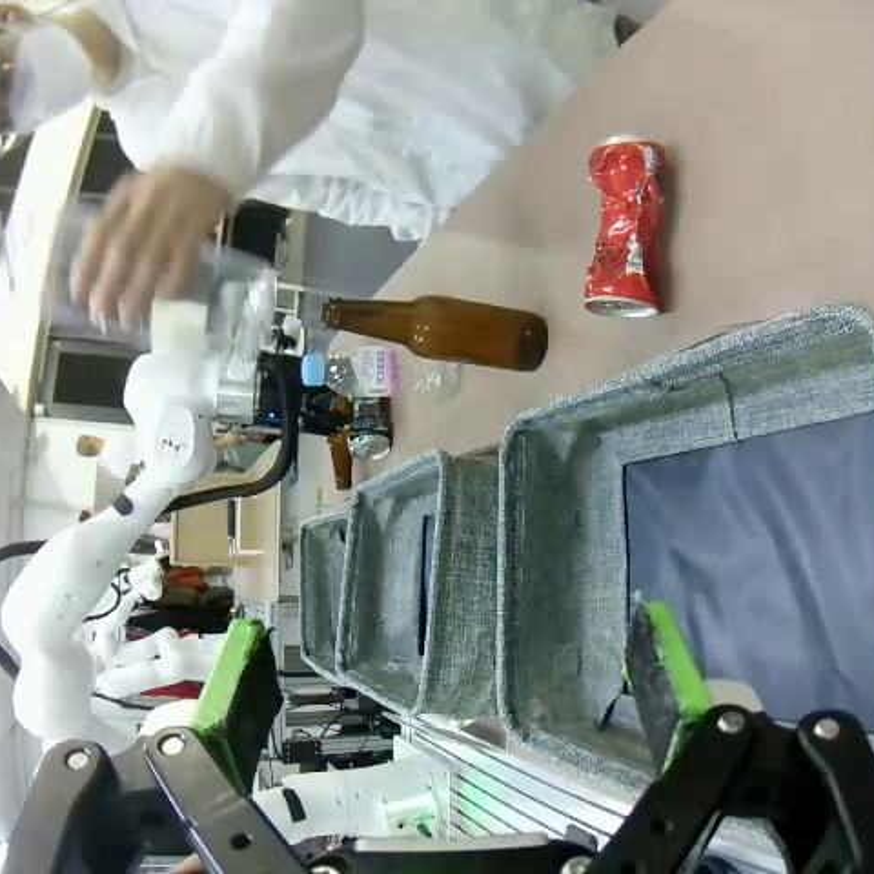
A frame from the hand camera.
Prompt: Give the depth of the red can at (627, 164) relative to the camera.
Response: 41.2 cm.

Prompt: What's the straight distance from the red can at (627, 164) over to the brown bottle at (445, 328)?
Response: 19.2 cm.

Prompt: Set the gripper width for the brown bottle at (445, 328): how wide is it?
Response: 5.1 cm.

